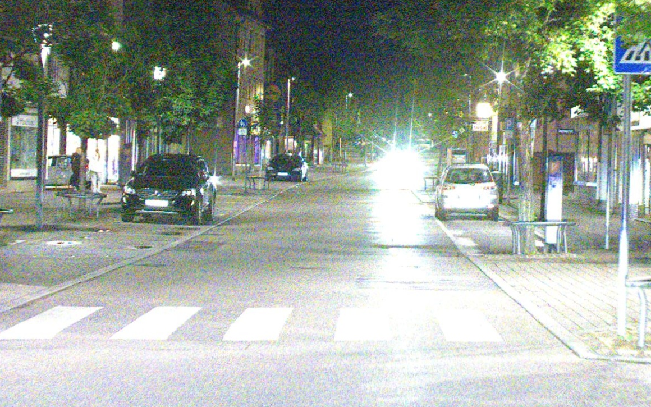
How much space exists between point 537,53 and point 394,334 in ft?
56.5

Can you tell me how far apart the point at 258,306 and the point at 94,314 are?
6.73 ft

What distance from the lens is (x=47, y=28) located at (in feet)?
112

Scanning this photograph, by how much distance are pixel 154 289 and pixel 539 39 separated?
9.24 metres

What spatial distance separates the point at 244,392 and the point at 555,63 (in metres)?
18.7

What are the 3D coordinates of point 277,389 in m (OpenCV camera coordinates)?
(-0.33, 1.30, 13.54)

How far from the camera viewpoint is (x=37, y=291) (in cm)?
2335

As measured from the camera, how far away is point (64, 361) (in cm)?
1560

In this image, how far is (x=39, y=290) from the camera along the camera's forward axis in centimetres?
2374

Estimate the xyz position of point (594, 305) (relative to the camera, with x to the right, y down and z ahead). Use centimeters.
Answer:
(306, 115, 2183)

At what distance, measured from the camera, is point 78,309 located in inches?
829

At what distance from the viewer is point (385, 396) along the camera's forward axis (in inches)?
515

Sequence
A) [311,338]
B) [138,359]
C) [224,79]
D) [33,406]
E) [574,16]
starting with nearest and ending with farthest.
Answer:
1. [33,406]
2. [138,359]
3. [311,338]
4. [574,16]
5. [224,79]

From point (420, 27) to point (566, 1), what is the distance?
4.66 meters

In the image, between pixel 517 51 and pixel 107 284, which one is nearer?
pixel 107 284

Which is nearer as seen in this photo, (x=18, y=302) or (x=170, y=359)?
(x=170, y=359)

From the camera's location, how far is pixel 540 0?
3024 cm

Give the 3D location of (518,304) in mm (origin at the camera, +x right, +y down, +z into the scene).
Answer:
(2257, 1175, 22428)

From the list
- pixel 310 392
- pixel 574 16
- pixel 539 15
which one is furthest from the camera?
pixel 574 16

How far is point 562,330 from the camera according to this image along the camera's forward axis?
18.6 metres

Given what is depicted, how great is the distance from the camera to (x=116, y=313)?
20.3 metres

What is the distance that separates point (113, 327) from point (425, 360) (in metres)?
4.40

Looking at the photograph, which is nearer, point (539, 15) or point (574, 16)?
point (539, 15)
